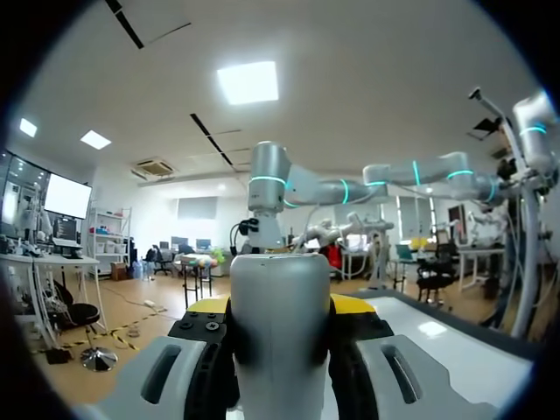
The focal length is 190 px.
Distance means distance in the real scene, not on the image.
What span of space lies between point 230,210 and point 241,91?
144.66 inches

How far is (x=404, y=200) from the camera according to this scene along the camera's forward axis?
4.49m

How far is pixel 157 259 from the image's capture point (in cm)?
384.7

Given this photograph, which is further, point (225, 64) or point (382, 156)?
point (382, 156)

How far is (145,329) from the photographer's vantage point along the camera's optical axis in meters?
1.29

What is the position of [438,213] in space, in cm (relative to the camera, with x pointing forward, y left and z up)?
(368.6, -412.8, 9.4)

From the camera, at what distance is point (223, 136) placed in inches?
102.94

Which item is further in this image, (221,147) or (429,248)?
(429,248)

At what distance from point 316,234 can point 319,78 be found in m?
1.66

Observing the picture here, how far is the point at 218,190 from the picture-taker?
4870mm

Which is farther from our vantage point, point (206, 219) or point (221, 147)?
point (206, 219)

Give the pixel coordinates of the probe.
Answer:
(280, 289)

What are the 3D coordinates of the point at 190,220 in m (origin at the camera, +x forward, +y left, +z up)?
(4.922, 2.747, -0.103)

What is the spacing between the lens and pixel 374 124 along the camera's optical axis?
89.64 inches

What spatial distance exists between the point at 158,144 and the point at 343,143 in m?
3.22

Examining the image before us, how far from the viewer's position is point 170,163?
3.28 m

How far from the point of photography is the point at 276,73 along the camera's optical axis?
4.795 feet

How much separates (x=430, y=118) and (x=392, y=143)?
0.92 meters
